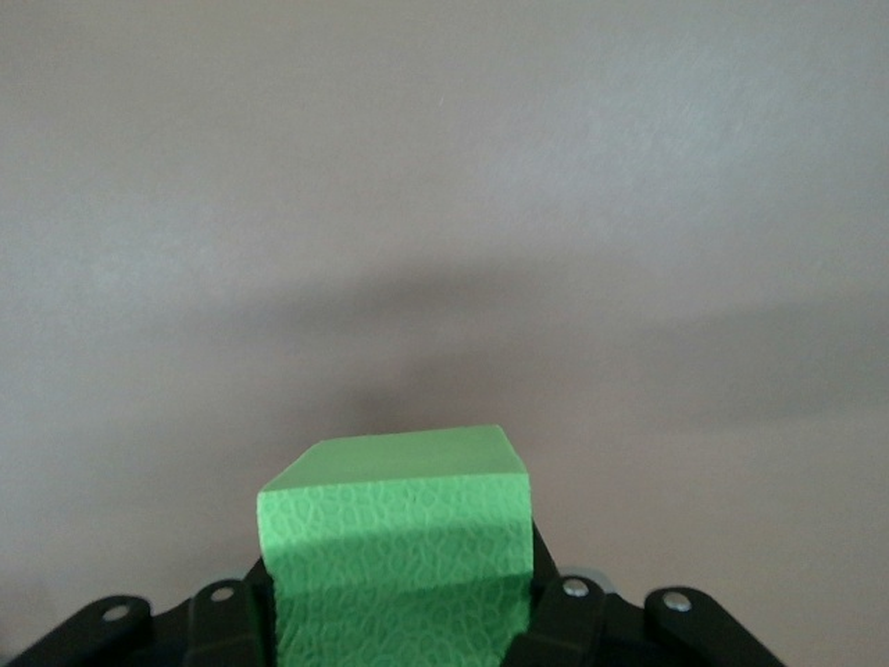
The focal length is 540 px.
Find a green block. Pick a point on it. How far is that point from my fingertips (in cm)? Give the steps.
Where the fingertips would meet: pixel (412, 531), depth ≈ 16.4 cm
Green block: pixel (396, 541), depth ≈ 11.1 cm
Forward = object depth - fingertip depth = 11.1 - 16.4 = -5.3 cm
Right of the fingertips ≈ 0.0 cm
Down from the fingertips ≈ -1.7 cm
Straight-line distance = √(forward² + right² + down²) = √((-5.3)² + 0.0² + (-1.7)²) = 5.6 cm
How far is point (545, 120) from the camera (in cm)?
29.8
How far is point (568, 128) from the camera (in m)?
0.297
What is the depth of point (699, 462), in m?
0.326
